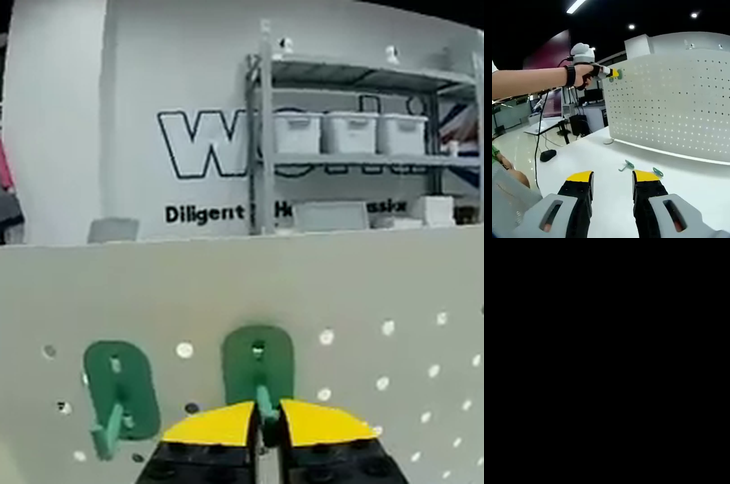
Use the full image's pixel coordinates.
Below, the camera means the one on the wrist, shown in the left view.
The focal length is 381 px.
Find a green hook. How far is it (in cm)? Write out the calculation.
Position in the image: (258, 369)
Endpoints: (222, 369), (294, 369)
Size in the image = 294 - 222 = 72 px
Physical size: about 2.5 cm
Depth = focal length * physical size / size in the image = 381 * 2.5 / 72 = 13.2 cm
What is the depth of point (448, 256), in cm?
13.9
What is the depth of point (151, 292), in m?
0.122
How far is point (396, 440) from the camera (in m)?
0.148
